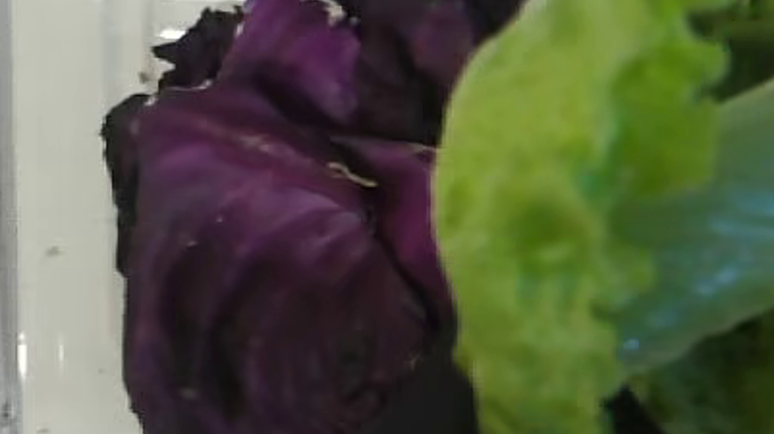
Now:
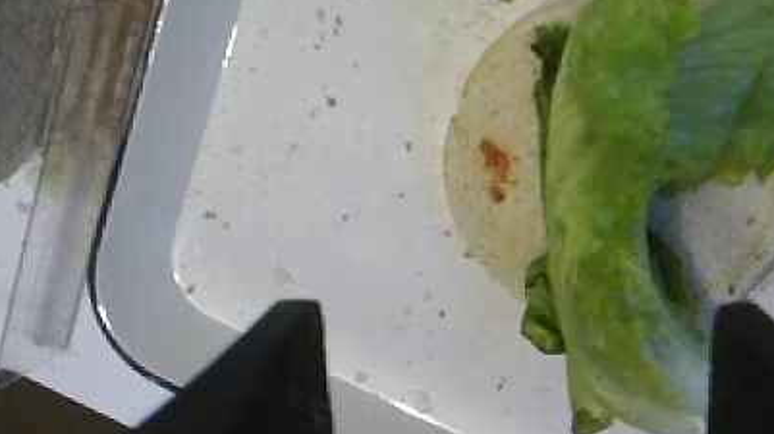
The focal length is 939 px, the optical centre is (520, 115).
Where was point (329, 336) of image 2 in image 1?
on the gripper
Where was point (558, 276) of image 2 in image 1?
out of view
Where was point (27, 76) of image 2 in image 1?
out of view
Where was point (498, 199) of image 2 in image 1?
out of view
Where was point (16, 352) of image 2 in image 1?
out of view
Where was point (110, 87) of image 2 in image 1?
out of view
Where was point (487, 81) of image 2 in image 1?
out of view
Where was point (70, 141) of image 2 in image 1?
out of view
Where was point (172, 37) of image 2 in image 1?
out of view
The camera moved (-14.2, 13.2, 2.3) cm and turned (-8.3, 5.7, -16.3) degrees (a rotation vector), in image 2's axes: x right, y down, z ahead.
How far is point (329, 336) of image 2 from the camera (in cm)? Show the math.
In image 1: it moves with the camera, so can't triangulate
Depth ~ 10.5 cm
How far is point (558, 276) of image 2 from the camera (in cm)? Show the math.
In image 1: out of view, so can't triangulate
Depth ~ 22.4 cm
